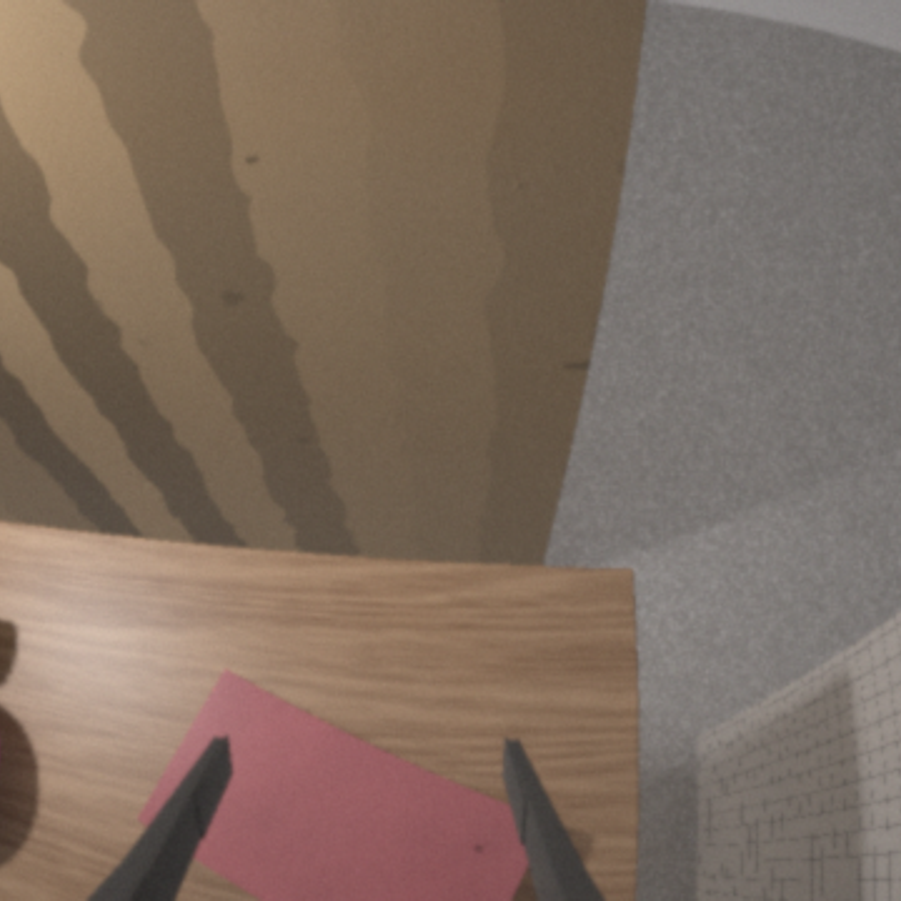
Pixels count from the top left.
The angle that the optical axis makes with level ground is 56°.
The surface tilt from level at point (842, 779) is 90°.
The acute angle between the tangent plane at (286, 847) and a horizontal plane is 0°.
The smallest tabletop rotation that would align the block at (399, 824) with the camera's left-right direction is 24°.
